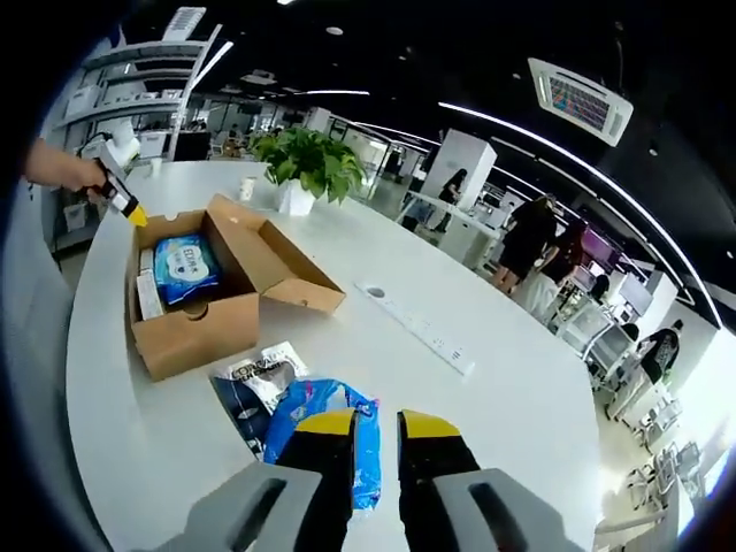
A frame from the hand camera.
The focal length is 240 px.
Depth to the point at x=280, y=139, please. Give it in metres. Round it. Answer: Approx. 0.52 metres.
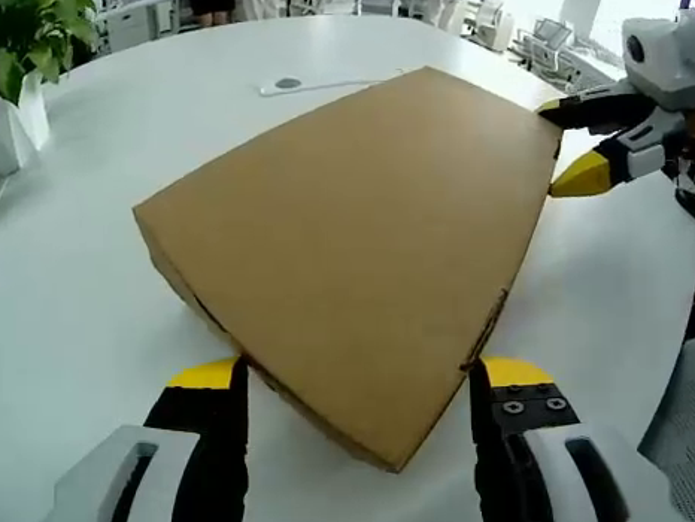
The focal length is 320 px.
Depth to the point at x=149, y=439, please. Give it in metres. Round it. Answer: Approx. 0.06 metres.
